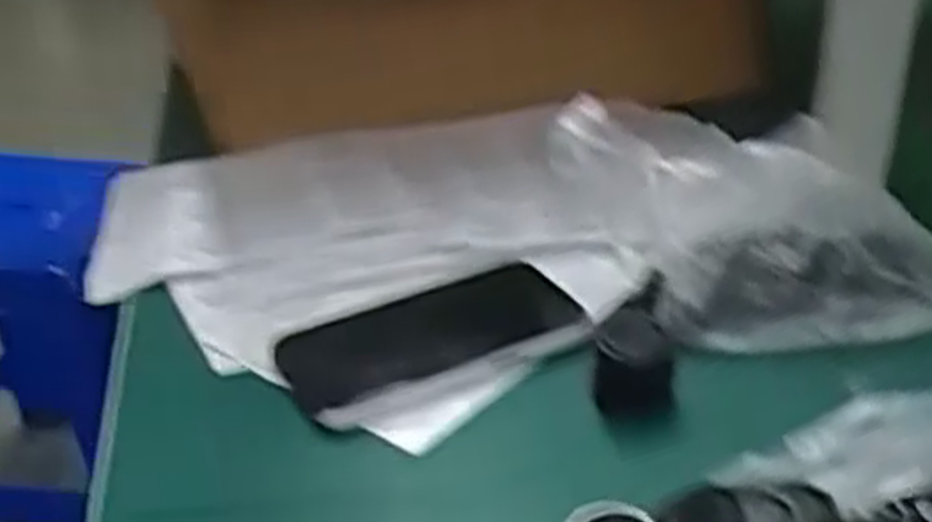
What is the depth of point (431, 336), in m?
0.58
